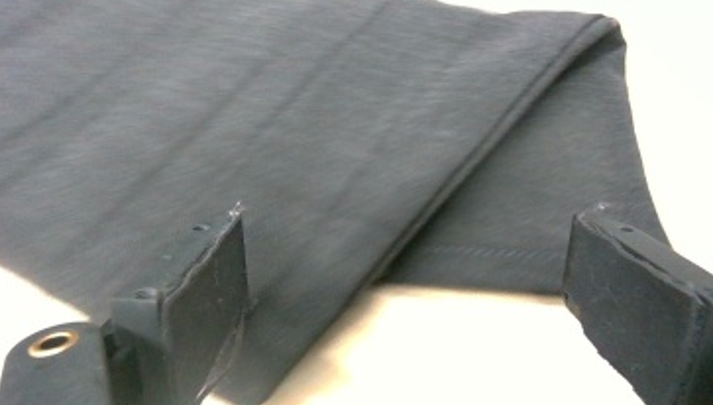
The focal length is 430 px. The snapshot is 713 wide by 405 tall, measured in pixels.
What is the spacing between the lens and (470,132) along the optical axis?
0.136 meters

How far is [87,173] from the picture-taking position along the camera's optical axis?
0.161m

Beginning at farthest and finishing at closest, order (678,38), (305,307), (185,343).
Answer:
(678,38)
(305,307)
(185,343)

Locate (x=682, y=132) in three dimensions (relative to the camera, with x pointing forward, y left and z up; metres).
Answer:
(0.146, -0.115, 0.025)

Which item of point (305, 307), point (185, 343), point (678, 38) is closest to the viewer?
point (185, 343)

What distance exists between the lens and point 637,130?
0.149 m

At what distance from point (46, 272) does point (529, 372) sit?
158 millimetres

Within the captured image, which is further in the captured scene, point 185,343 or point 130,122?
point 130,122

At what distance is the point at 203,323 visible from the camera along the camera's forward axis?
75 millimetres

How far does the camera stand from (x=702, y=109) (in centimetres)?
15.0

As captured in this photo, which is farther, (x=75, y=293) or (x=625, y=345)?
(x=75, y=293)

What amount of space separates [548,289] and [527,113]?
0.064m

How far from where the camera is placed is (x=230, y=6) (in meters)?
0.198

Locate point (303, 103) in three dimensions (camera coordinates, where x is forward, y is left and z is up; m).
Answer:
(0.164, 0.020, 0.038)

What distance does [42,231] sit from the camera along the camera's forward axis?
6.01 inches

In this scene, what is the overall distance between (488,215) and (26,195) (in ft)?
0.543

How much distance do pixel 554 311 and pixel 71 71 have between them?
0.215 metres

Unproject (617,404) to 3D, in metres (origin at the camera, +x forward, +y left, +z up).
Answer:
(0.111, -0.070, -0.054)

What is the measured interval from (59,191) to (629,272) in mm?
179

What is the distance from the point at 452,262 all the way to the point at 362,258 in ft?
0.090

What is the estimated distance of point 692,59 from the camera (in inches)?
6.32

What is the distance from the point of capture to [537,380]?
0.379 ft

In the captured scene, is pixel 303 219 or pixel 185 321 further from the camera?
pixel 303 219
